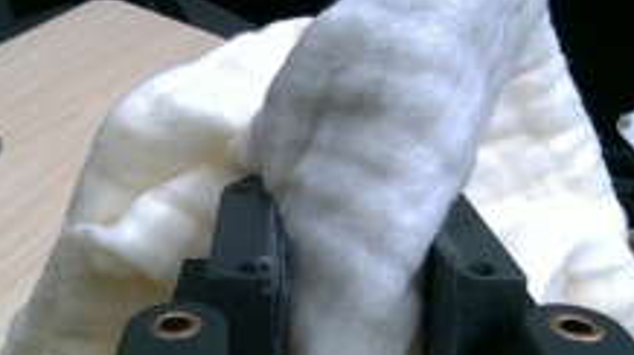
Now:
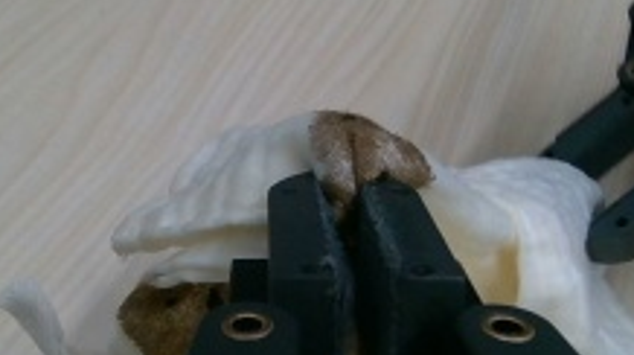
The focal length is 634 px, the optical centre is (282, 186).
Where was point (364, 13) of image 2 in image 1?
hidden
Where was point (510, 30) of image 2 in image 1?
hidden
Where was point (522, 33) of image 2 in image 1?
hidden
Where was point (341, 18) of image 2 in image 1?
hidden
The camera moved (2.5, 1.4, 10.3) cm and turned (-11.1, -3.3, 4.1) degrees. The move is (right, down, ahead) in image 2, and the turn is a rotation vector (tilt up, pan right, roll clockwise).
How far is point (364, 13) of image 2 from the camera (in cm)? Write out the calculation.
In image 1: hidden, so can't triangulate
Depth ~ 32.4 cm
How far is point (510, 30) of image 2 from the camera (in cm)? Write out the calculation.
In image 1: hidden, so can't triangulate
Depth ~ 32.0 cm
